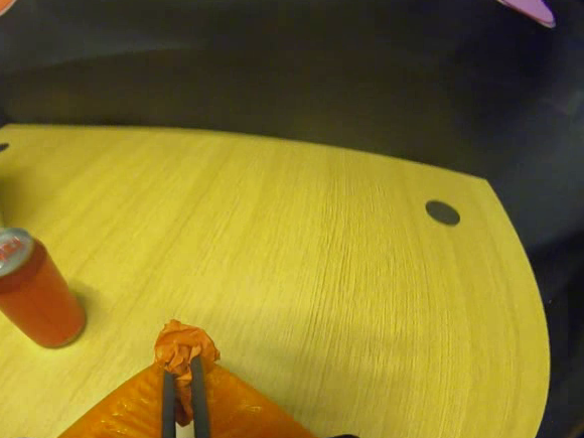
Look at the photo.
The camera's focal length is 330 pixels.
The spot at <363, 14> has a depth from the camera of 34.8 cm.
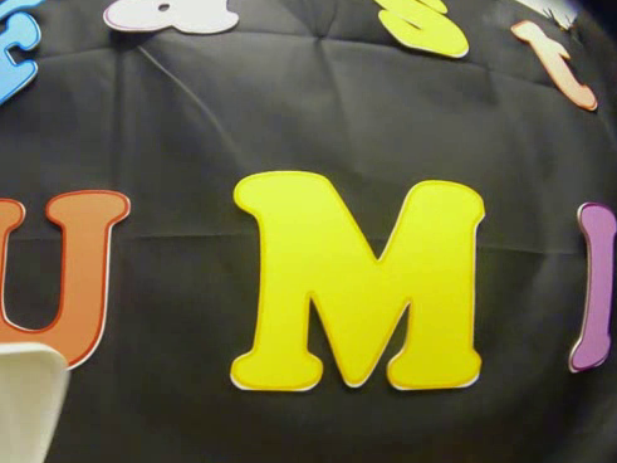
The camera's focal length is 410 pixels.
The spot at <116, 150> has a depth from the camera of 50.2 cm.
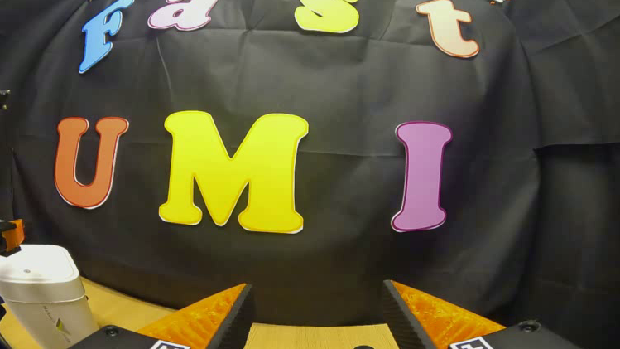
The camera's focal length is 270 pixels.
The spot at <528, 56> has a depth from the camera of 65.8 cm.
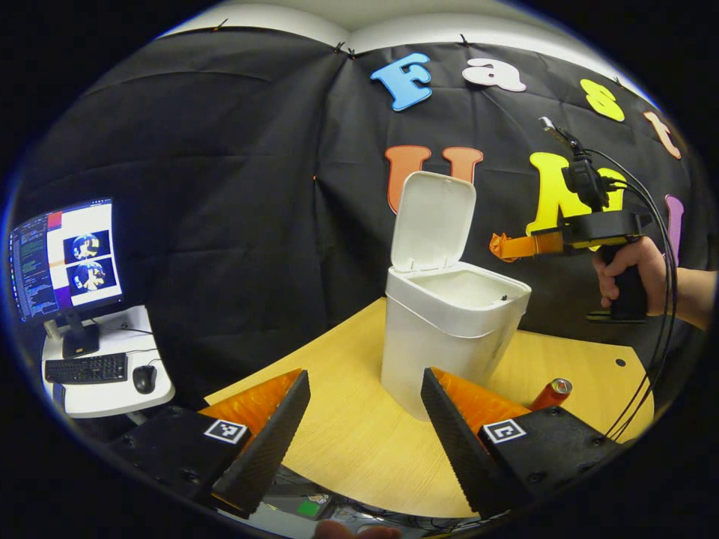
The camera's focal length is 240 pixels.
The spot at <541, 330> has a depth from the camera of 57.9 cm.
